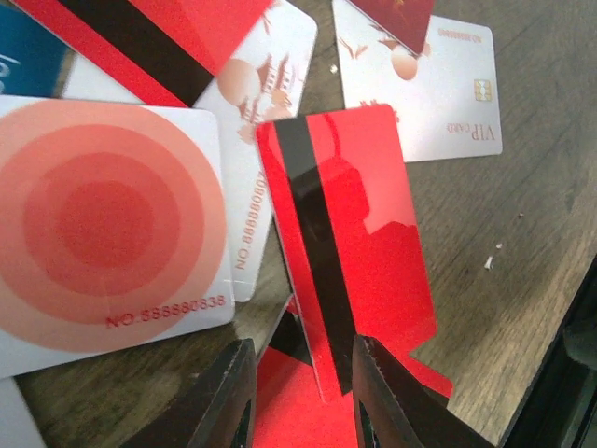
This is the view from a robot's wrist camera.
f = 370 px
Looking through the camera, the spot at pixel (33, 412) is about 7.4 centimetres away.
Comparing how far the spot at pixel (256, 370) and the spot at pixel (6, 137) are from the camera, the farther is the spot at pixel (256, 370).
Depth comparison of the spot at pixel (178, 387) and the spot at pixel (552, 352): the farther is the spot at pixel (552, 352).
